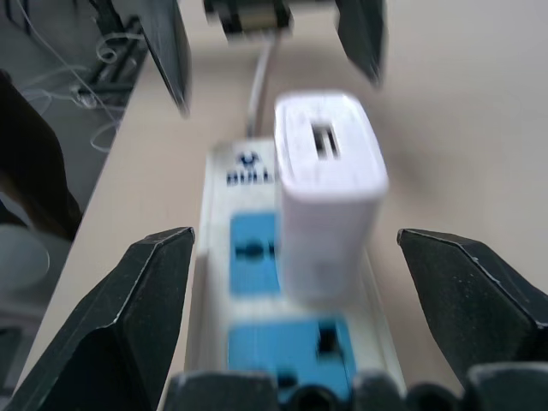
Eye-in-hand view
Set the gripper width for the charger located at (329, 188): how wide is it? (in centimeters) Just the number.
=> 2.5
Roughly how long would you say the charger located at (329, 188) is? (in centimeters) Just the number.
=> 6.4
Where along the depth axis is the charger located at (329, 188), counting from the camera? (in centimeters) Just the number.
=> 8.0
